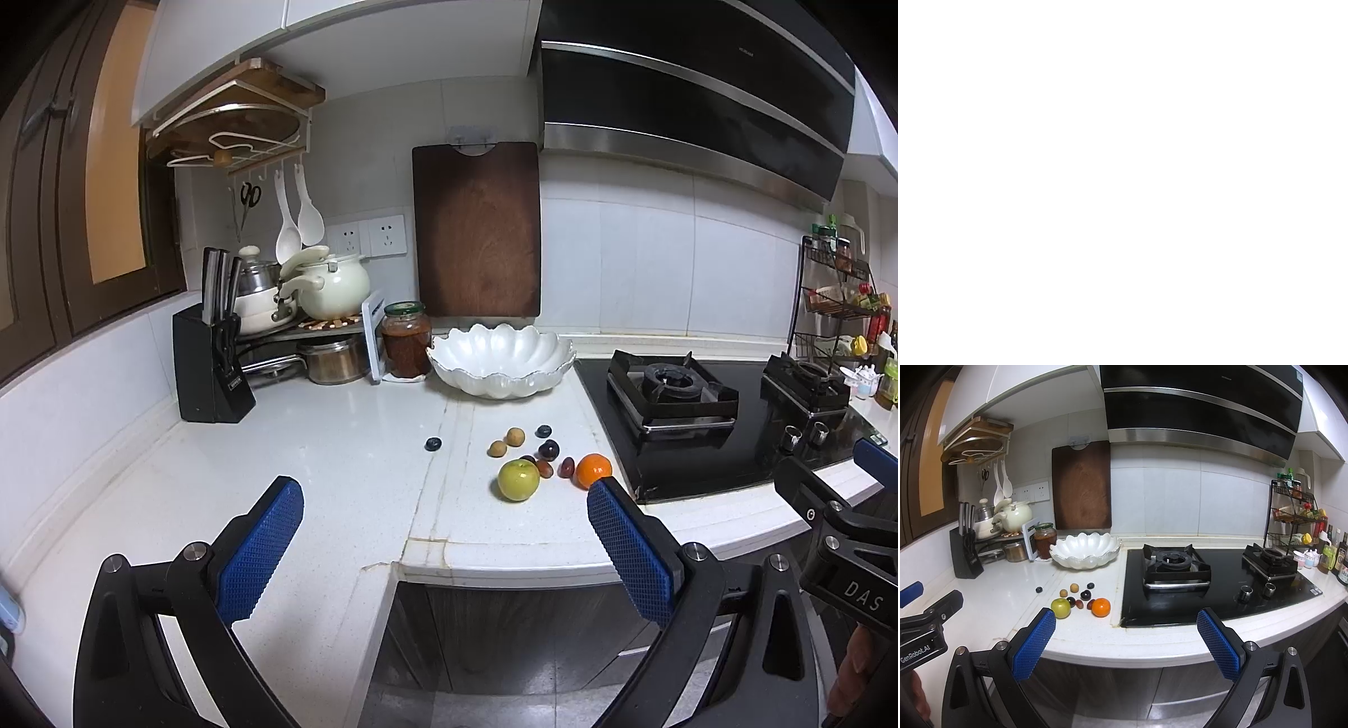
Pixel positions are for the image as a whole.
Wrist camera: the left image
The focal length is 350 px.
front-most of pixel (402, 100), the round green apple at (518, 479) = round green apple at (518, 479)
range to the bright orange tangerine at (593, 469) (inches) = 14.5
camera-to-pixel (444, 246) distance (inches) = 27.3
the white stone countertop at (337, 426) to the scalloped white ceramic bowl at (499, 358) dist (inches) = 14.6
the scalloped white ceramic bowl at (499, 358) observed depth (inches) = 29.0
